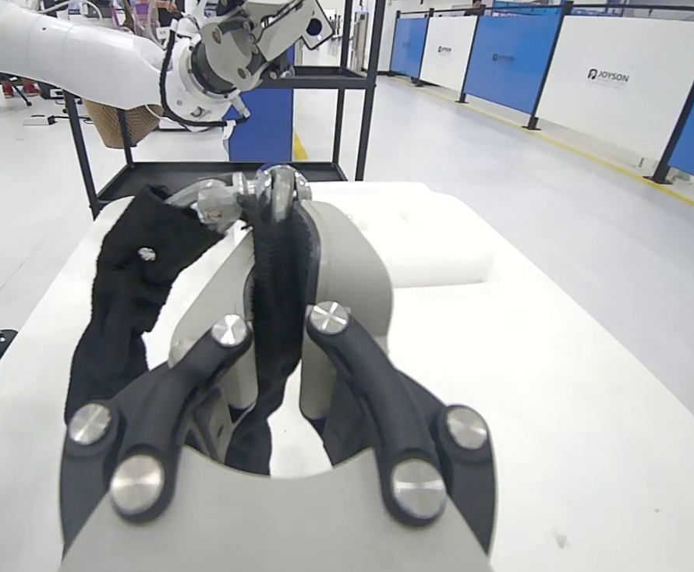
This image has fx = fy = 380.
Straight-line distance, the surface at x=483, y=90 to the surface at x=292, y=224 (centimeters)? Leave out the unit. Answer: 454.5
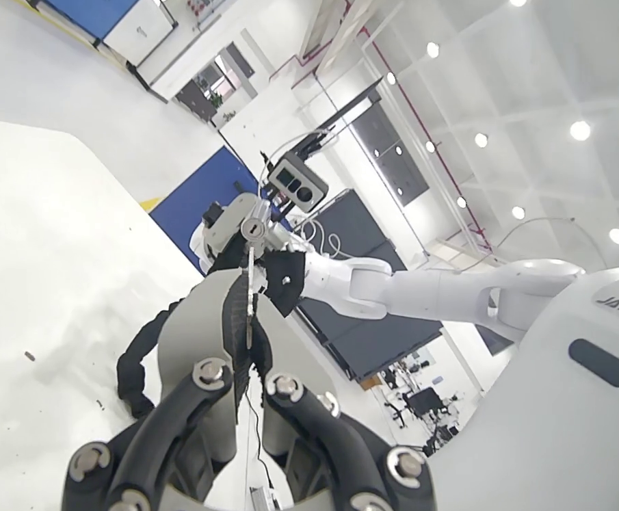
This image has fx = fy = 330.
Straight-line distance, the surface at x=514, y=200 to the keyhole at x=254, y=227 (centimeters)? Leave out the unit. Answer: 654.2
